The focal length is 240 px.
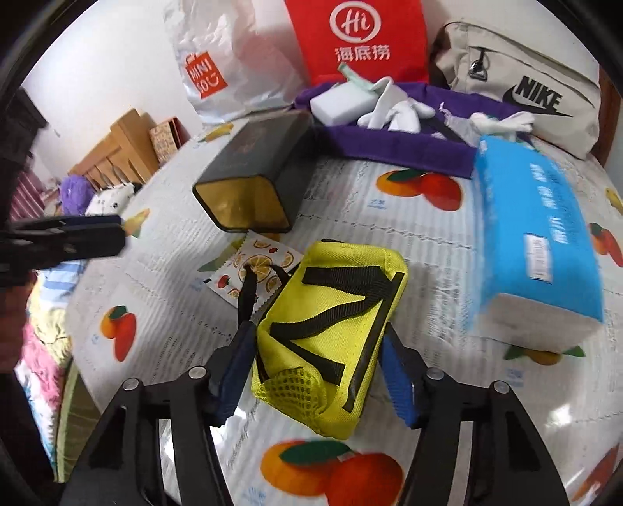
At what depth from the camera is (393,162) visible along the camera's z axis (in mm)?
221

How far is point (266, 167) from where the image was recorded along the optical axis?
15.9 cm

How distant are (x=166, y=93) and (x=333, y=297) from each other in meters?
0.89

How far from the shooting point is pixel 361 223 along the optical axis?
0.19 m

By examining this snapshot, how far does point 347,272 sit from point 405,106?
0.740 feet

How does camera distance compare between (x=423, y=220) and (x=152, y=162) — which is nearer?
(x=423, y=220)

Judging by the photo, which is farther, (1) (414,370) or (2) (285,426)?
(2) (285,426)

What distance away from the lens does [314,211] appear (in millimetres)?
210

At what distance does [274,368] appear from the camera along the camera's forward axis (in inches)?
4.07

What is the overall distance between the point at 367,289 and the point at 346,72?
29.5cm

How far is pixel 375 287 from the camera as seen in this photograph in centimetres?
12.3

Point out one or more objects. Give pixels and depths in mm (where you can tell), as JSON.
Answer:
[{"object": "blue tissue pack", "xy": [537, 241]}, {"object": "yellow pouch", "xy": [331, 331], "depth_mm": 119}]

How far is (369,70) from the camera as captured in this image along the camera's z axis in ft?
1.02

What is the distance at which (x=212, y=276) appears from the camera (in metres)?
0.19

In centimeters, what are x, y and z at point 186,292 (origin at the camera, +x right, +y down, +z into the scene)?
(-11.5, 2.4, 18.8)

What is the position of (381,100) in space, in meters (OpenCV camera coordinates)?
(0.074, -0.188, 0.219)

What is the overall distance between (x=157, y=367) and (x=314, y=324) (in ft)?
0.47

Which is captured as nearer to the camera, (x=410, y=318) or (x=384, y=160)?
(x=410, y=318)
